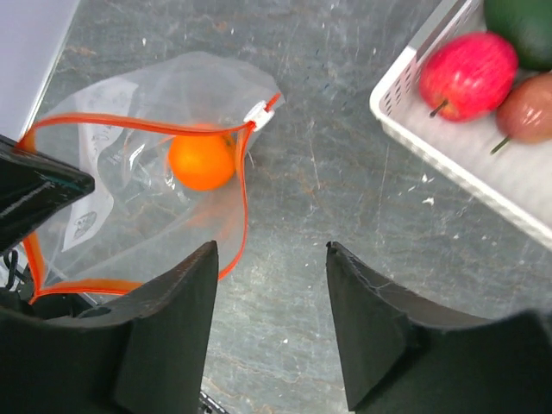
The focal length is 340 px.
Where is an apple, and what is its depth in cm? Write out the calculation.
Pixel: (467, 72)
Edge pixels: (441, 47), (499, 104)
Apparent size = sqrt((499 - 441)^2 + (104 - 47)^2) = 81 px
True size: about 7.3 cm
Depth = focal length * true size / apparent size = 340 * 7.3 / 81 = 30.6 cm
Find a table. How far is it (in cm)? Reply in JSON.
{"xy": [345, 172], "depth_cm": 39.3}
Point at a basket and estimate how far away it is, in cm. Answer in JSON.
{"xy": [414, 98], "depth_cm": 37.0}
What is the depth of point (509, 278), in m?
0.34
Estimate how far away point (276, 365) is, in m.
0.41
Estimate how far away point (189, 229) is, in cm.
45.0
